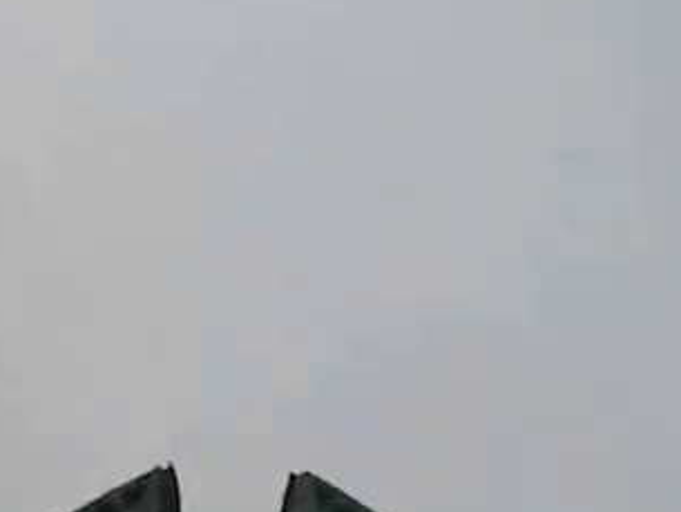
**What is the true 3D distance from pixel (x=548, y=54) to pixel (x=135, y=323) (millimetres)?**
Approximately 237 mm.

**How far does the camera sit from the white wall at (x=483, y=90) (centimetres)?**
Approximately 40.6 cm.

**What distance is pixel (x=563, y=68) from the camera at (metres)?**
It's roughly 0.392 m from the lens.

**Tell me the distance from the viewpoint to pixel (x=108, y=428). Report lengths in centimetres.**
Roughly 52.3 cm.

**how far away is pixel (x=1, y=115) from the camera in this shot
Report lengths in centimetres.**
The depth is 51.9 cm.

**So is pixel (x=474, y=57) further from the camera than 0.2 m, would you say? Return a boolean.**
true

